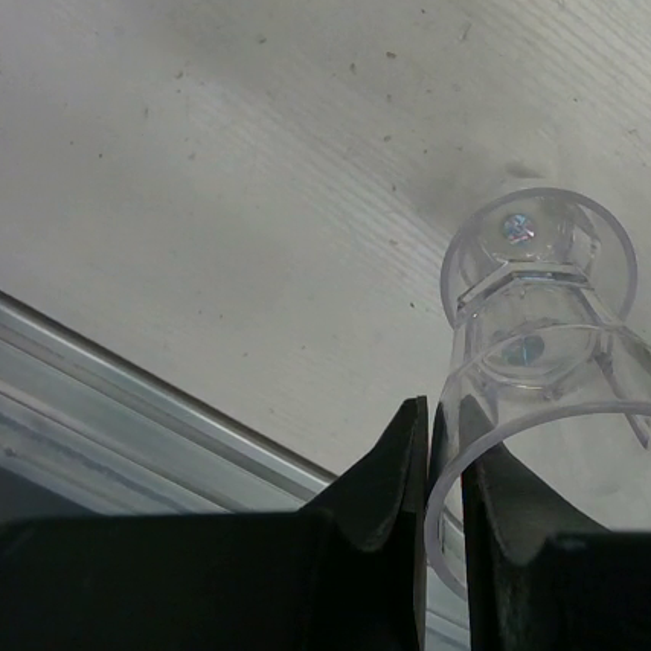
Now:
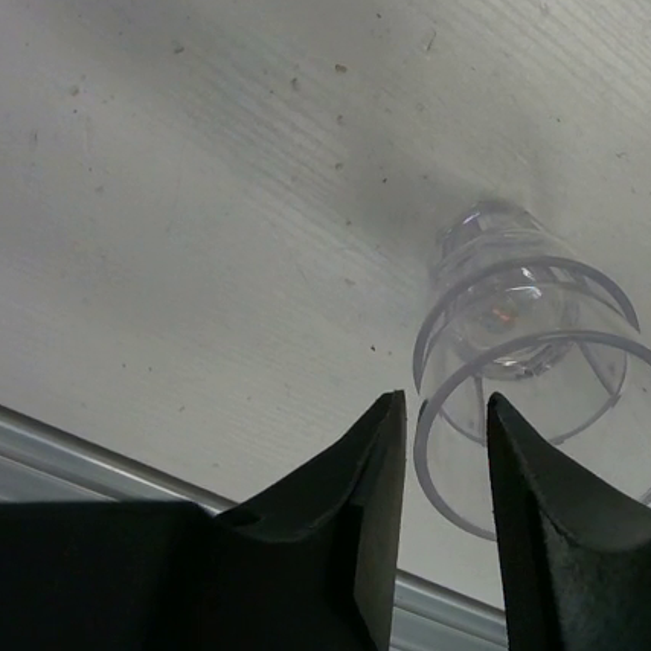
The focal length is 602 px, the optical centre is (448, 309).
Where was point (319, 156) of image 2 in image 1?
[371, 129]
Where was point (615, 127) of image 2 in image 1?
[625, 106]
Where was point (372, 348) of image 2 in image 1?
[412, 305]
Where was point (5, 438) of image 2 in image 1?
[100, 373]
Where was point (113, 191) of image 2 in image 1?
[203, 158]
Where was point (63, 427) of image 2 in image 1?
[147, 367]
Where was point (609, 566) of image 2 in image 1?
on the gripper
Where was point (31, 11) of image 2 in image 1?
[152, 11]
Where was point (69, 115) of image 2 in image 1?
[173, 94]
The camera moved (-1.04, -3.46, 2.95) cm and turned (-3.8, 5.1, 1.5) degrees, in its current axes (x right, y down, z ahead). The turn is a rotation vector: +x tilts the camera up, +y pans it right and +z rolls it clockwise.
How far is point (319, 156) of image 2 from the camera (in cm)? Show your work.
Match in image 1: (371, 129)
Lens distortion: small
With the camera's turn undone = (371, 129) rotated by (3.8, -5.1, -1.5) degrees = (308, 84)
Parallax in y = 84 - 156 = -72 px
Pixels from centre = 84 - 309 = -225 px
Depth = (focal length · move down - pixels from centre · move ahead) / parallax = (602 · (-3.46) - (-225) · 2.95) / (-72) = (-2082.92 - (-663.75)) / (-72) = -1419.17 / (-72) = 19.7 cm
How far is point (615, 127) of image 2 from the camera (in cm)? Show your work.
Match in image 1: (625, 106)
Lens distortion: small
With the camera's turn undone = (625, 106) rotated by (3.8, -5.1, -1.5) degrees = (566, 61)
Parallax in y = 61 - 127 = -66 px
Pixels from centre = 61 - 309 = -248 px
Depth = (focal length · move down - pixels from centre · move ahead) / parallax = (602 · (-3.46) - (-248) · 2.95) / (-66) = (-2082.92 - (-731.6)) / (-66) = -1351.32 / (-66) = 20.5 cm
